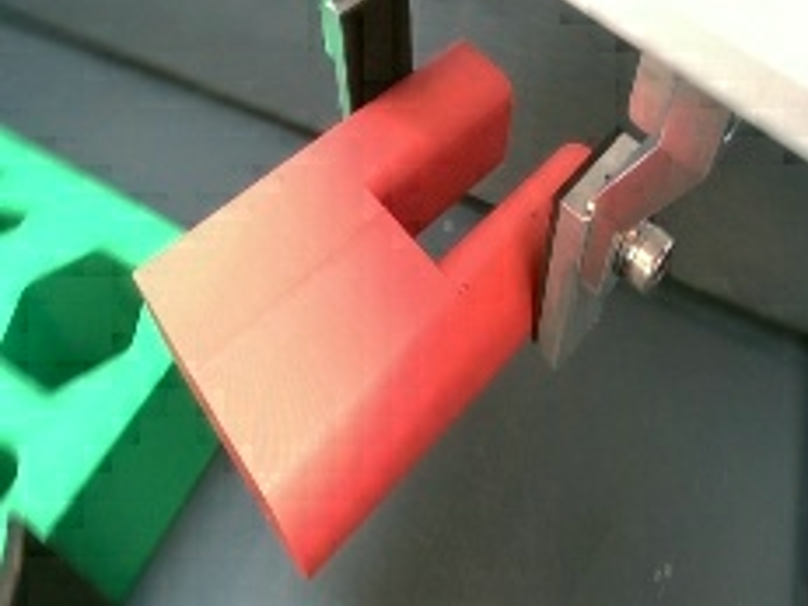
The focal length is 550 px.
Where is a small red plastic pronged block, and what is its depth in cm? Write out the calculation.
Position in the image: (323, 345)
Edge pixels: (218, 427), (585, 152)
Apparent size = √((585 − 218)² + (427 − 152)²) = 459 px
True size ≈ 10.0 cm
Distance from the camera = focal length × true size ÷ apparent size = 550 × 10.0 ÷ 459 = 12.0 cm
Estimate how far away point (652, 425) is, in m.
0.237
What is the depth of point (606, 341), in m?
0.259
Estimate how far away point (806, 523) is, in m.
0.216
